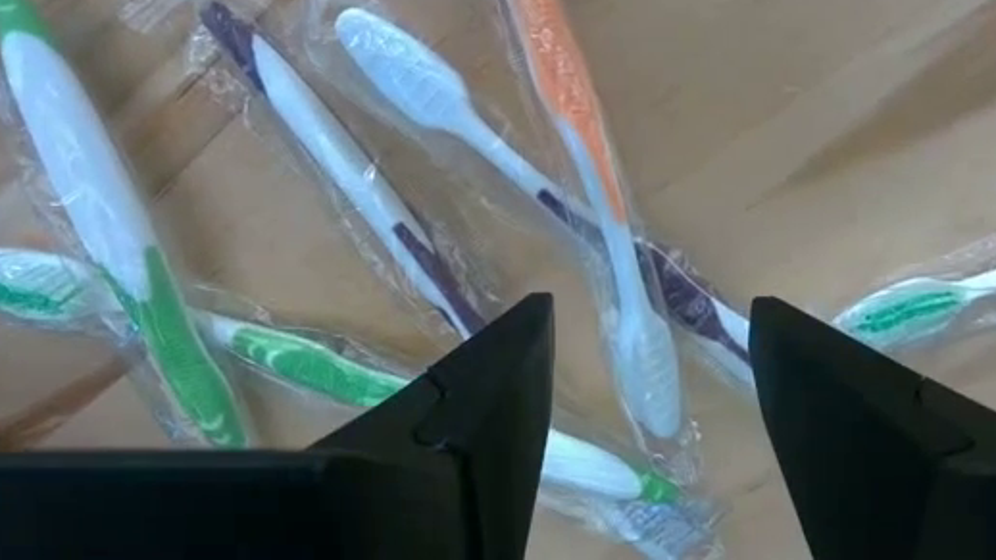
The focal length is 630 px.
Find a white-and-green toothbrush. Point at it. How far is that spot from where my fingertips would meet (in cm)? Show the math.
Where the fingertips would meet: at (648, 328), depth ≈ 11.0 cm
White-and-green toothbrush: at (79, 158), depth ≈ 13.1 cm
Forward = object depth − fingertip depth = 13.1 − 11.0 = 2.1 cm
Right of the fingertips ≈ -11.9 cm
Down from the fingertips ≈ -3.2 cm
Straight-line distance = √(forward² + right² + down²) = √(2.1² + (-11.9)² + (-3.2)²) = 12.5 cm
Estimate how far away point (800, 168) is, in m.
0.147
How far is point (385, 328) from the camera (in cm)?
14.7
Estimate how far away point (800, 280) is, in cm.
15.6
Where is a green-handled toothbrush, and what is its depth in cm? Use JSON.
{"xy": [908, 310], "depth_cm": 15.6}
